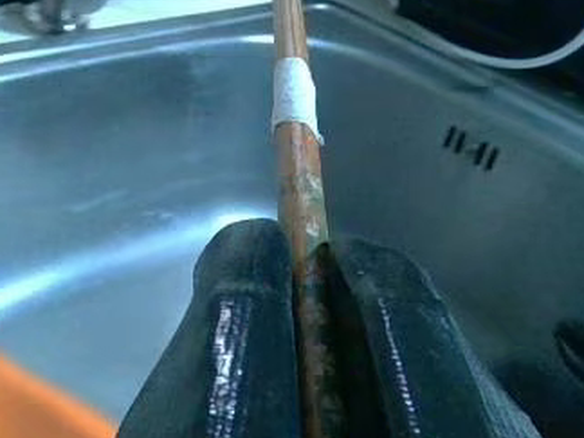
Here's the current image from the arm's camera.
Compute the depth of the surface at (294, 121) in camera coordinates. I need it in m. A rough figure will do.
Somewhere near 0.13 m.
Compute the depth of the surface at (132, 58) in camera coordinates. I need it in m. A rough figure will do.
Somewhere near 0.51 m.
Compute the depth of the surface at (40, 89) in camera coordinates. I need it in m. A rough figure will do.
Somewhere near 0.47 m.
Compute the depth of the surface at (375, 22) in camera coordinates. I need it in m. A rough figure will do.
Somewhere near 0.66 m.
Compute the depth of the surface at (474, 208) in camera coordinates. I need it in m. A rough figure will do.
Somewhere near 0.59 m.
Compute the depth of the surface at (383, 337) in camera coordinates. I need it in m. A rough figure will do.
Somewhere near 0.07 m.
